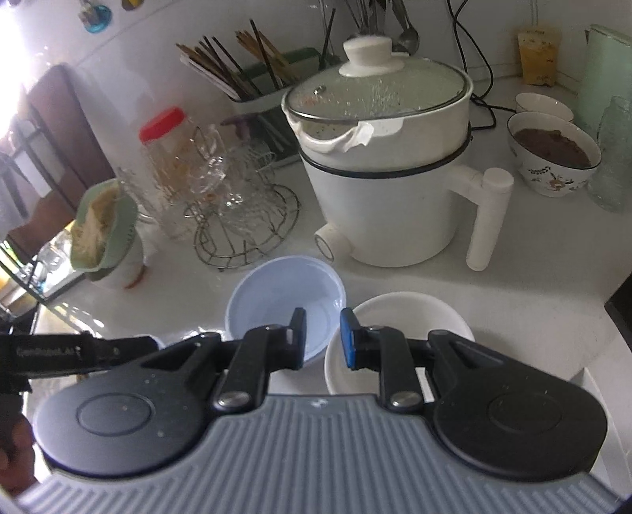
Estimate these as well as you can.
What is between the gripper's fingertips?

Nothing, they look empty.

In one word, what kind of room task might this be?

Kitchen

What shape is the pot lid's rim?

The pot lid's rim is round.

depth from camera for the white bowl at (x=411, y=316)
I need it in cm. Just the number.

24.6

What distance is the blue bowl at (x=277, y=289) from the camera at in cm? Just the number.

31.2

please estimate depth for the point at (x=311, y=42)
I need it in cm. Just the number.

45.0

